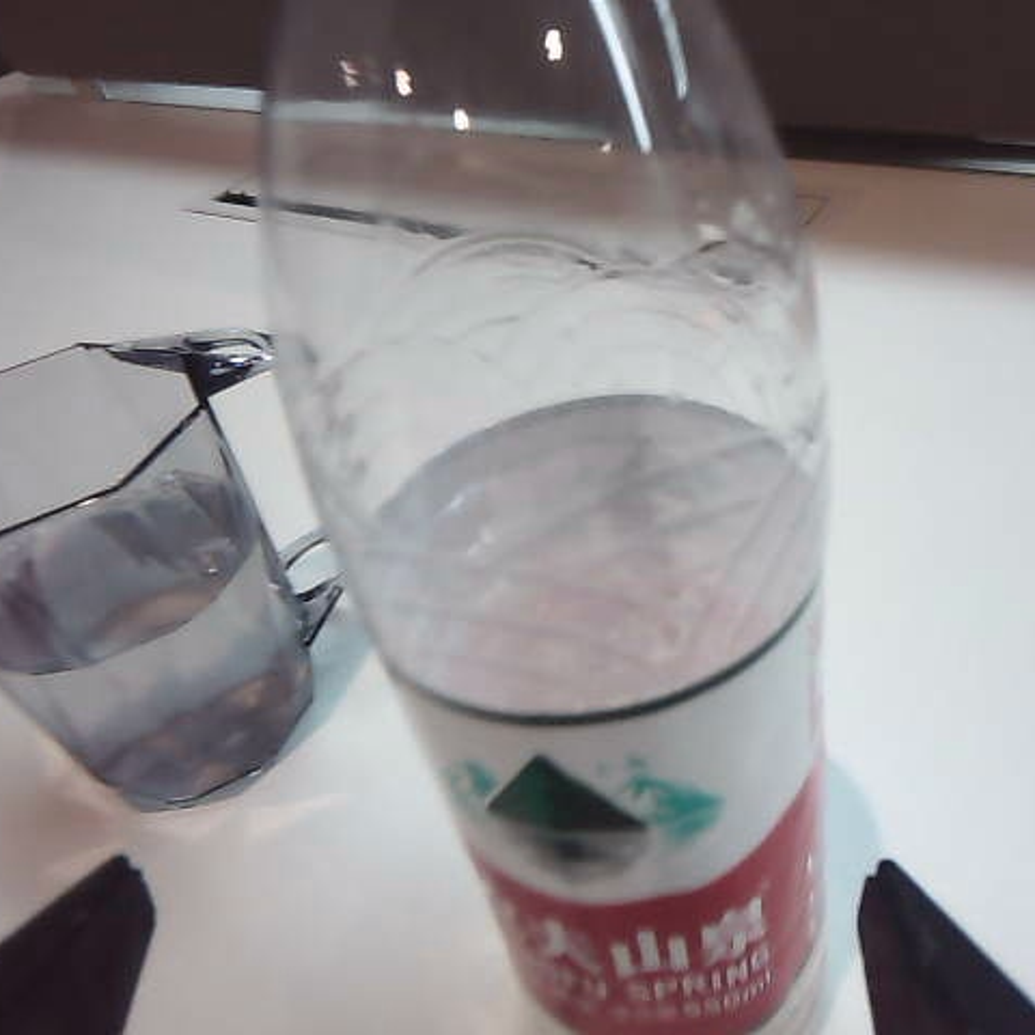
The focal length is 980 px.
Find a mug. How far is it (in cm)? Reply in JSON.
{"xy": [104, 570], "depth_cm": 20.9}
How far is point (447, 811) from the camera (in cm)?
25.3
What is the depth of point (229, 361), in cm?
24.4
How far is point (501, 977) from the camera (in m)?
0.218
